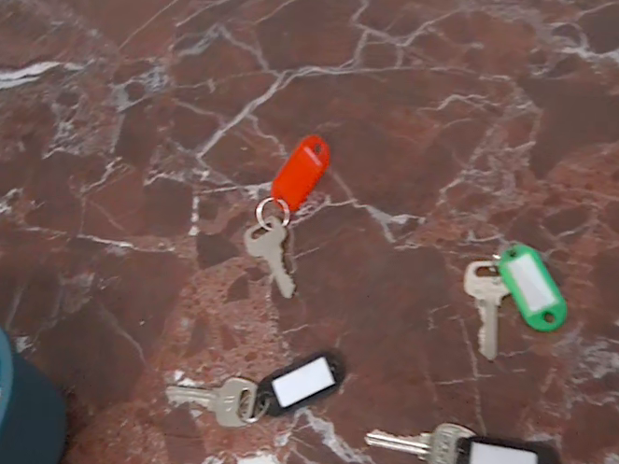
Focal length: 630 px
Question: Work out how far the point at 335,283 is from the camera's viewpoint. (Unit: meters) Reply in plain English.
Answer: The point at 335,283 is at a depth of 0.355 meters.

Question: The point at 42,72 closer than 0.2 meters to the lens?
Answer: Nope.

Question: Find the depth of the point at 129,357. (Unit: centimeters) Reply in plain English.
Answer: The distance from the camera to the point at 129,357 is 36.7 centimeters.

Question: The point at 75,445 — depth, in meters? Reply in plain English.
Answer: The point at 75,445 lies at roughly 0.347 meters from the camera.

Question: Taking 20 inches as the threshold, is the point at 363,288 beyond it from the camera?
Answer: Nope.

